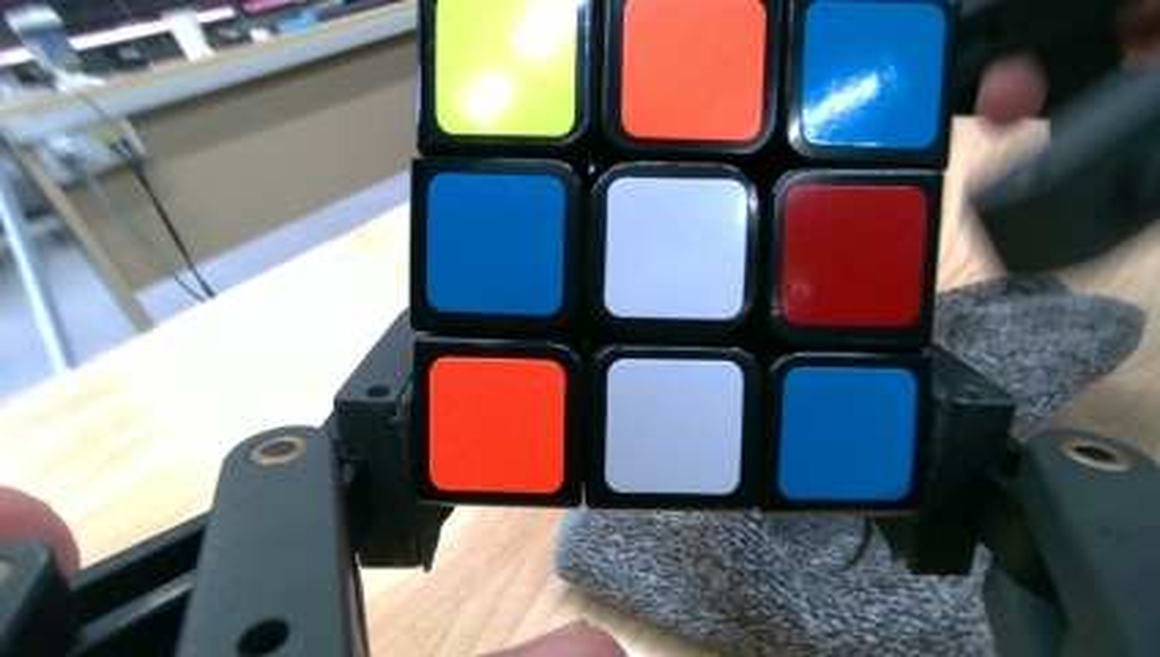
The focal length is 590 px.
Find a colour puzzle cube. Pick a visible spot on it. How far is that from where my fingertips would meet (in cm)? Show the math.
Where the fingertips would meet: pixel (633, 362), depth ≈ 11.2 cm
Colour puzzle cube: pixel (682, 157), depth ≈ 7.1 cm
Forward = object depth - fingertip depth = 7.1 - 11.2 = -4.1 cm
Right of the fingertips ≈ 0.2 cm
Down from the fingertips ≈ -2.7 cm
Distance = sqrt(forward^2 + right^2 + down^2) = sqrt((-4.1)^2 + 0.2^2 + (-2.7)^2) = 4.9 cm
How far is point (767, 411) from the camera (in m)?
0.074
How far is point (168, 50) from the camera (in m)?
1.406
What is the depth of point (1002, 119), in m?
0.158
